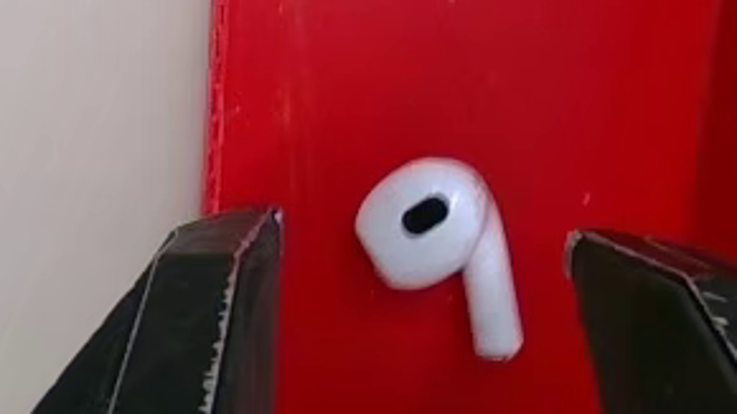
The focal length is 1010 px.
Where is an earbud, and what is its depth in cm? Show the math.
Pixel: (430, 222)
Edges: (401, 169), (497, 360)
Span in pixels = √((497 − 401)² + (360 − 169)²) = 214 px
Actual span ≈ 2.8 cm
Distance from the camera = focal length × actual span / span in pixels = 1010 × 2.8 / 214 = 13.2 cm
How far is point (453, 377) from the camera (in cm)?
13.5
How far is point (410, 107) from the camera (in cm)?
13.2
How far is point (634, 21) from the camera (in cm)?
13.6
